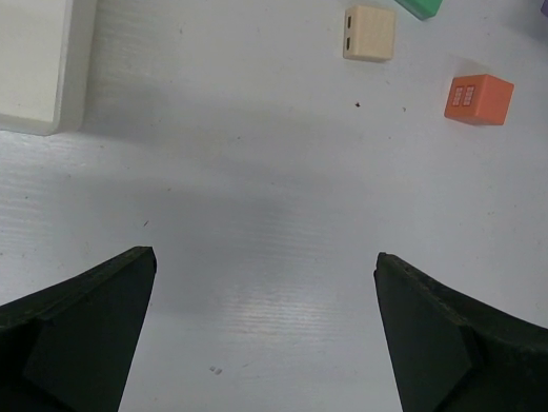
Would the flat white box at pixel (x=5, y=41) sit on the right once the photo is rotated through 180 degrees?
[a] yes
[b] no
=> [a] yes
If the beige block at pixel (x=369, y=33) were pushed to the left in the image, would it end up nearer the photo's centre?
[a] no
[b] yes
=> [b] yes
